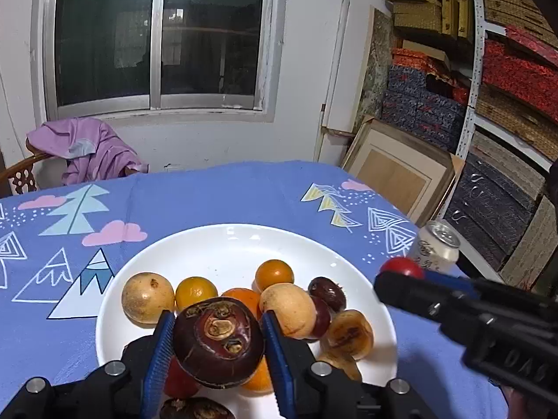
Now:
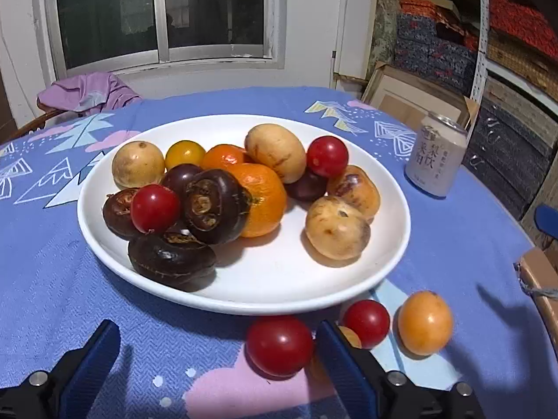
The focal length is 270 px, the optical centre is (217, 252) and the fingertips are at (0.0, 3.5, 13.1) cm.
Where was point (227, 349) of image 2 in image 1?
out of view
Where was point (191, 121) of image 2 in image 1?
[195, 234]
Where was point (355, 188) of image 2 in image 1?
[354, 341]
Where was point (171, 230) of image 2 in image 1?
[196, 398]
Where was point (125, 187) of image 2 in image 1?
[137, 323]
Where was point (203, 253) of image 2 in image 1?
out of view
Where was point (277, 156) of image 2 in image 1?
[292, 327]
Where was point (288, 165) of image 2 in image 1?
[300, 332]
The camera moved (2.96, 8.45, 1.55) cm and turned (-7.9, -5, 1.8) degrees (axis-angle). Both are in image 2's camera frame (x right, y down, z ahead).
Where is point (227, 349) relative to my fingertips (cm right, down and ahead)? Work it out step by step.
Match in image 1: out of view, so can't triangulate
Depth ≈ 13.6 cm
Right of the camera ≈ 0.5 cm
Down from the camera ≈ 5.2 cm
Offset = (right, down, depth) − fingertips = (0.5, 5.2, 13.6) − (0.0, 3.5, 13.1) = (0.5, 1.7, 0.5) cm
If I closed now, would that point be between the fingertips? maybe
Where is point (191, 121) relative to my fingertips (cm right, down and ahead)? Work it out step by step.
Match in image 1: (195, 234)
Lens distortion: too large to triangulate
Depth ≈ 27.5 cm
Right of the camera ≈ -2.9 cm
Down from the camera ≈ -14.6 cm
Offset = (right, down, depth) − fingertips = (-2.9, -14.6, 27.5) − (0.0, 3.5, 13.1) = (-2.9, -18.1, 14.4) cm
If I closed now, would that point be between the fingertips? no
